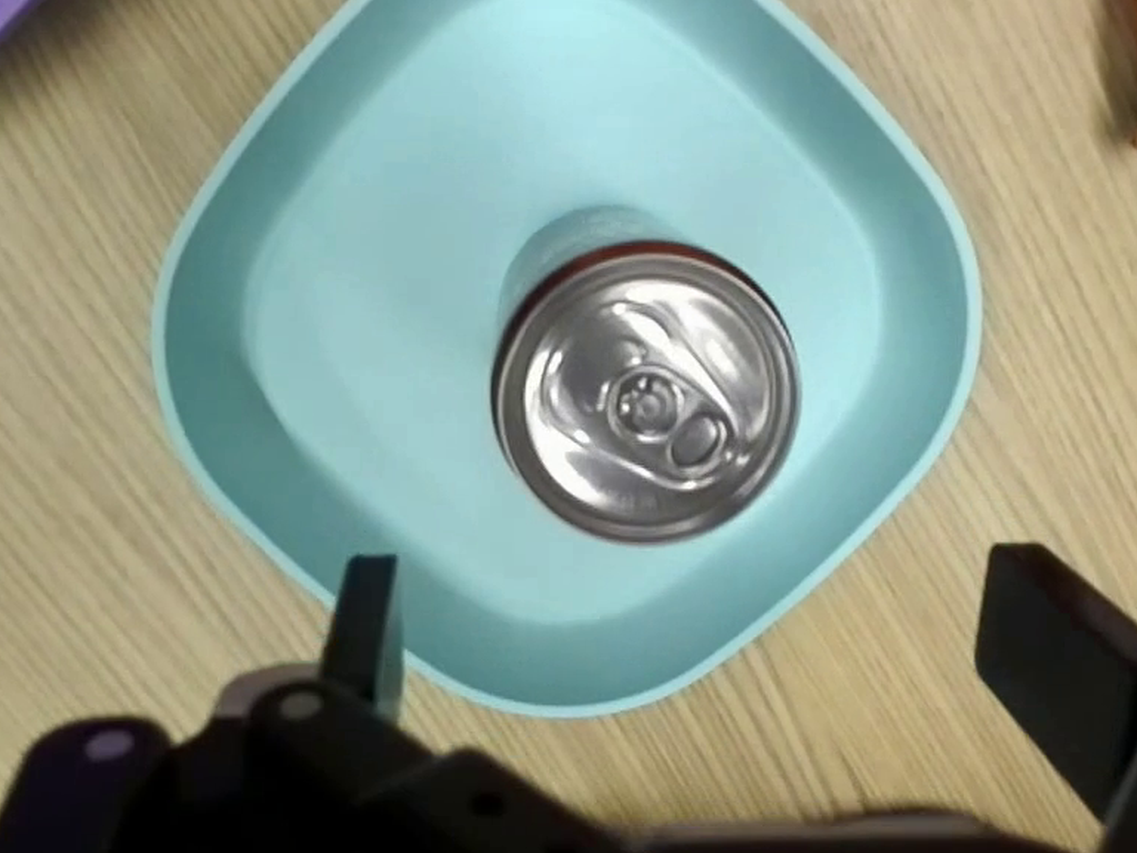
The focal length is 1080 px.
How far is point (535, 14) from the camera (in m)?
0.272
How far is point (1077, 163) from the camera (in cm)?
28.2
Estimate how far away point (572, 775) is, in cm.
34.3
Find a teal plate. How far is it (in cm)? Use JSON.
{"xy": [533, 85], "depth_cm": 27.8}
